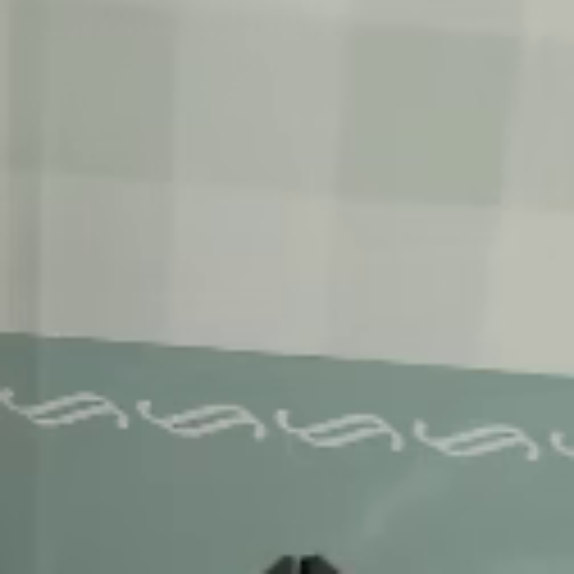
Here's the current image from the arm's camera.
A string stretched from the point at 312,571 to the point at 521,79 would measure 142 mm.
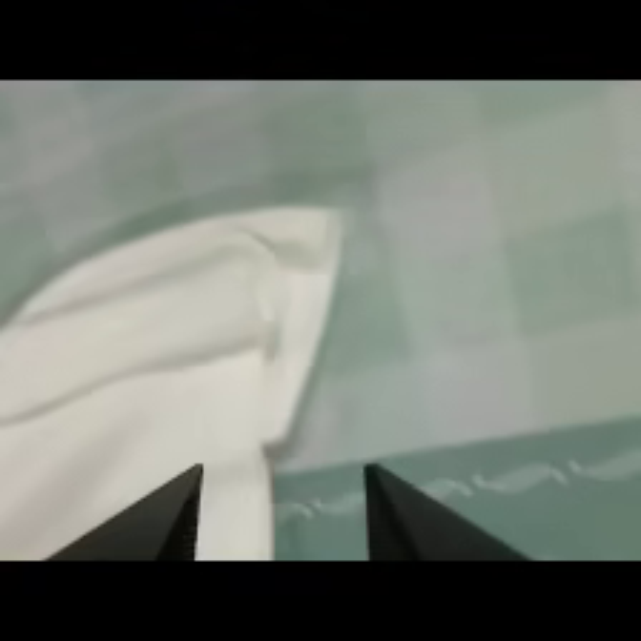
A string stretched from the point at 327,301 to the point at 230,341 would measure 51 mm.
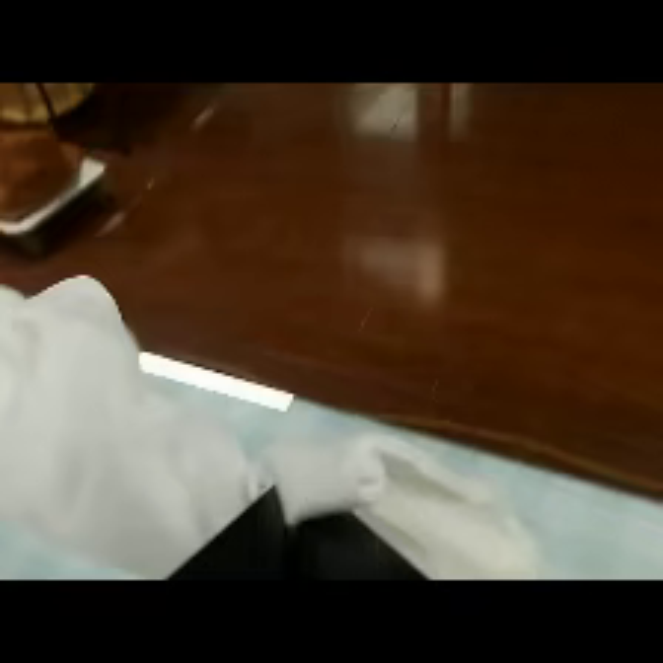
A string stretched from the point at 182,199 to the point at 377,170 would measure 319 mm.
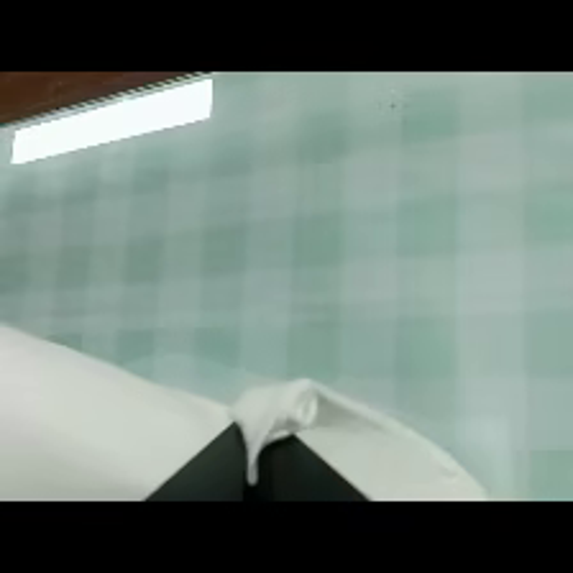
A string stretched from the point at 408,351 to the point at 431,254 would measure 69 mm.
